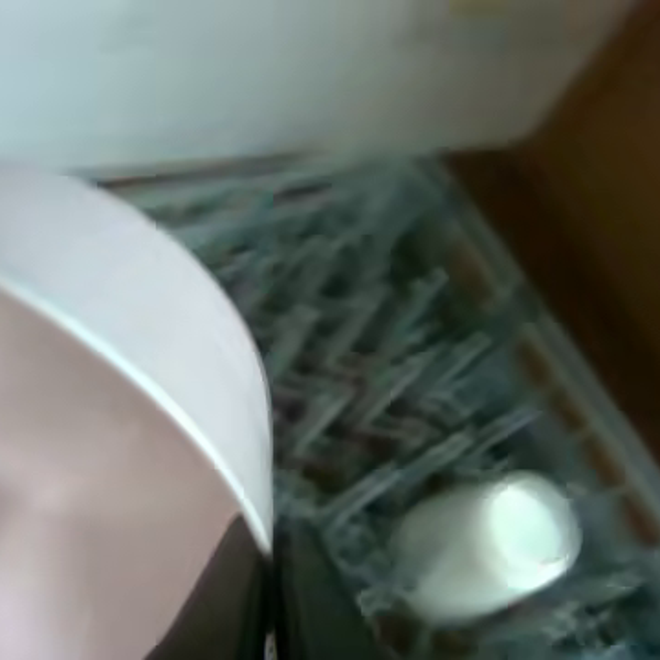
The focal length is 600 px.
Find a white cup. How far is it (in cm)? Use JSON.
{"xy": [490, 543], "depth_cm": 31.5}
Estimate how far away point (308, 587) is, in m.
0.068
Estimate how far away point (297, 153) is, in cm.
55.7
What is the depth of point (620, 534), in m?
0.428
